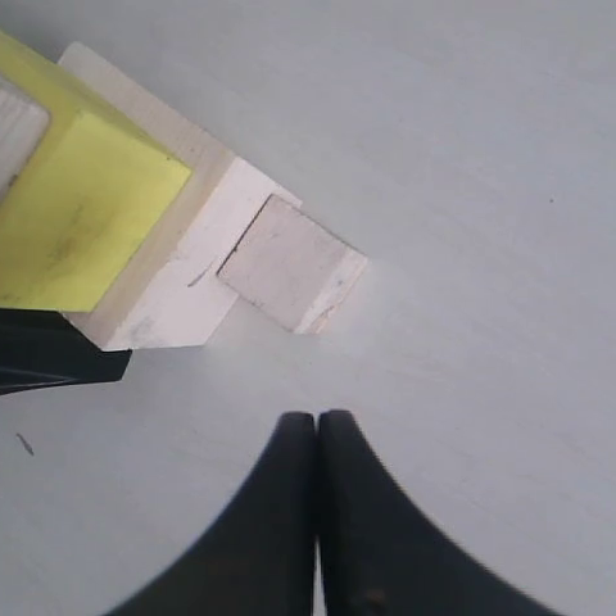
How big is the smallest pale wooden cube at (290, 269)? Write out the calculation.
Real size ~ 3.9 cm
Endpoints: (262, 310), (321, 227)
Size in pixels = sqrt((321 - 262)**2 + (310 - 227)**2) = 102 px
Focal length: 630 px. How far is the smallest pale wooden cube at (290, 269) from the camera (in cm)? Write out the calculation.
Depth = focal length * real size / size in pixels = 630 * 3.9 / 102 = 24.1 cm
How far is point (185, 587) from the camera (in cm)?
6.6
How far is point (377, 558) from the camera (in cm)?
7.1
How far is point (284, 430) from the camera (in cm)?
10.7
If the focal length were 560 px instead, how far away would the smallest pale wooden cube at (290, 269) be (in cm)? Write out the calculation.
Depth = focal length * real size / size in pixels = 560 * 3.9 / 102 = 21.4 cm
